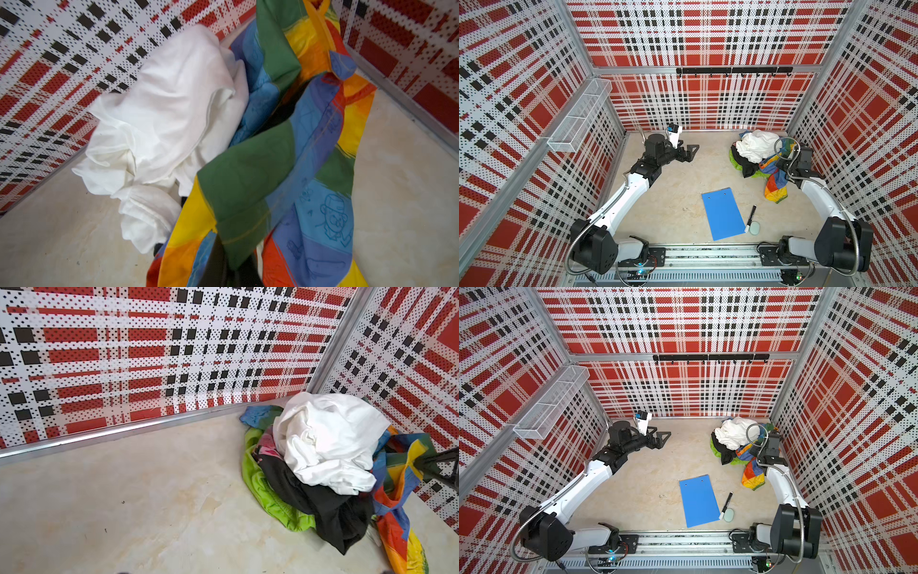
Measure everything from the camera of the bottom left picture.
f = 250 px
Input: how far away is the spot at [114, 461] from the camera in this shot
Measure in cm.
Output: About 47.0 centimetres from the camera.
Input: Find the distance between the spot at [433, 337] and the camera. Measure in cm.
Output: I'd say 56.6 centimetres.
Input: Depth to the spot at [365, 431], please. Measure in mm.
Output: Roughly 463 millimetres.
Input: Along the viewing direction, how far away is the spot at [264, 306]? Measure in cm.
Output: Roughly 56.2 centimetres from the viewpoint.
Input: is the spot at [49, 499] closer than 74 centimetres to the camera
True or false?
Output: true
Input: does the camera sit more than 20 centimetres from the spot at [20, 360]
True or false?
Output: true
